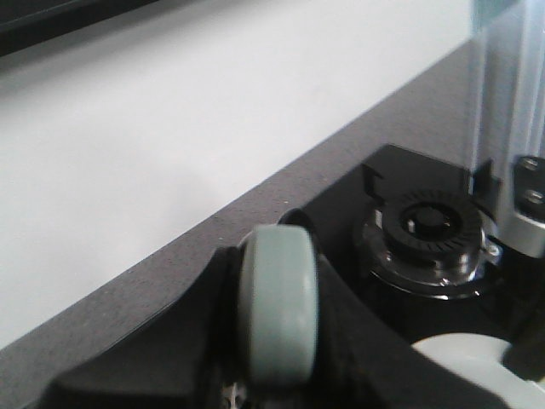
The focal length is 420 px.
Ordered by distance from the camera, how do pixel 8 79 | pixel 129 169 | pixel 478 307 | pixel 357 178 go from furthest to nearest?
1. pixel 357 178
2. pixel 129 169
3. pixel 478 307
4. pixel 8 79

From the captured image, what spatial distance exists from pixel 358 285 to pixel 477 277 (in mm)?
123

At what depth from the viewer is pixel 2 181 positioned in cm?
42.5

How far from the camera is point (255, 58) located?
0.578 metres

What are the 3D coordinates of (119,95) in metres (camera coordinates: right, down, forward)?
(-0.172, -0.101, 0.470)

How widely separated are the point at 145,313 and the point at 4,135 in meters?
0.246

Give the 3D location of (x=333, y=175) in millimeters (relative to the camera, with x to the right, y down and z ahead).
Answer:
(95, -15, 658)

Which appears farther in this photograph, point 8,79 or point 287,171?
point 287,171

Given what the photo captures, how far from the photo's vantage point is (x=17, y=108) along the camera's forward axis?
0.409 metres

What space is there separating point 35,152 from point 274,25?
1.122ft

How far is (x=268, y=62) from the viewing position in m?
0.596

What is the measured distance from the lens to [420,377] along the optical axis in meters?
0.061

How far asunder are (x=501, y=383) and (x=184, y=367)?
0.326 meters

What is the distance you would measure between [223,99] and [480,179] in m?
0.342

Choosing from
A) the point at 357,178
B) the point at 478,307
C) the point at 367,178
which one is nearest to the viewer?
the point at 478,307

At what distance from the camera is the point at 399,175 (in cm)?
62.2

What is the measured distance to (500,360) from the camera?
0.310 m

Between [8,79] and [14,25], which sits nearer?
[14,25]

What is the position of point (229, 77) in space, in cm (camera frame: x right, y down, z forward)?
(-5.8, -14.5, 55.9)

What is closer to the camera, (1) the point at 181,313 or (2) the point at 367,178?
(1) the point at 181,313

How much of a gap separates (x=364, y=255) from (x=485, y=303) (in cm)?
13.6

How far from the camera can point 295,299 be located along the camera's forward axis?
0.084 meters

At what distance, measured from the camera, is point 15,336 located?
1.640ft
